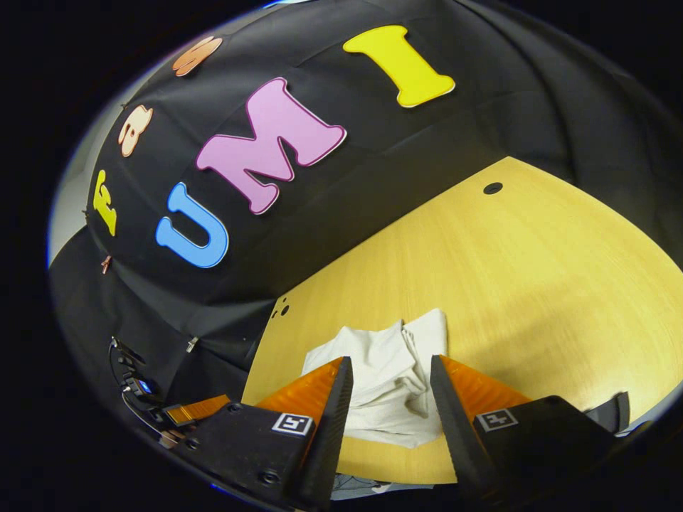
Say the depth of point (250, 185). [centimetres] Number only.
60.4

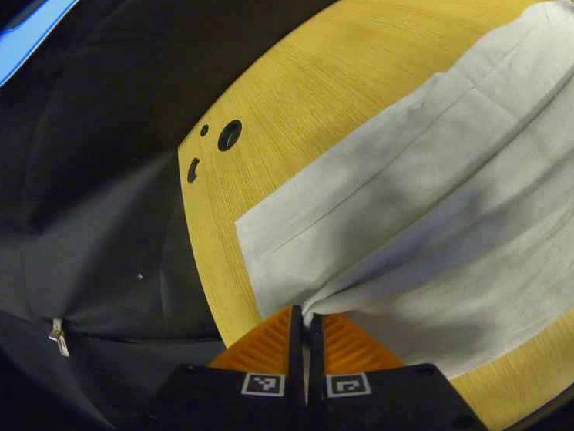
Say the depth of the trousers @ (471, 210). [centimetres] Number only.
12.4

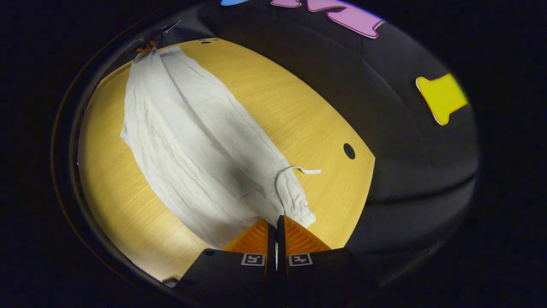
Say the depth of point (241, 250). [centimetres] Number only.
7.2

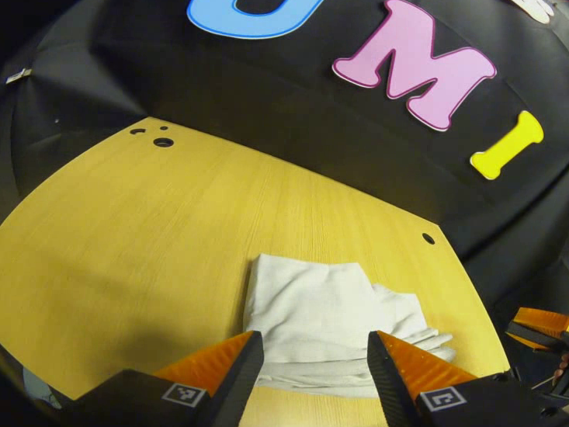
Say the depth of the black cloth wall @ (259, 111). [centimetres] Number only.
56.6

